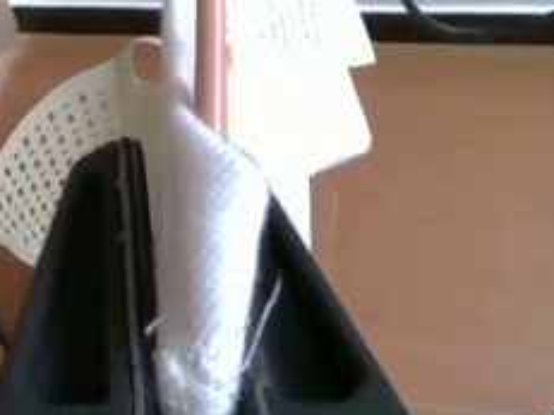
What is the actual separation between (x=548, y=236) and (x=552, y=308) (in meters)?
0.13

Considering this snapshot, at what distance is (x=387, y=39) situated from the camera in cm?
162.4

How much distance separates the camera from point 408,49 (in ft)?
5.33

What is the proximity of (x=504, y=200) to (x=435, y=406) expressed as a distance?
15.24 inches

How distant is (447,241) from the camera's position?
4.568 feet

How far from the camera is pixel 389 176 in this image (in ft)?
4.84

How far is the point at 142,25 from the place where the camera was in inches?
64.62

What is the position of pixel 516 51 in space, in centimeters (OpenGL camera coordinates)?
(43.5, 29.4, -158.4)

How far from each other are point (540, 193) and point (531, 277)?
0.16 meters

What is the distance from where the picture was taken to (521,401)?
1.23 metres

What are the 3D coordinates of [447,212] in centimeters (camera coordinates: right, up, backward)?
(27.9, -0.8, -142.1)

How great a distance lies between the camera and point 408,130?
1.52m

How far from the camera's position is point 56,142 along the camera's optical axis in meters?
1.32

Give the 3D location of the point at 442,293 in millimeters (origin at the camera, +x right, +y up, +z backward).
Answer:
(256, -139, -1343)

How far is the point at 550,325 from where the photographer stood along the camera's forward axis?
1.29 meters
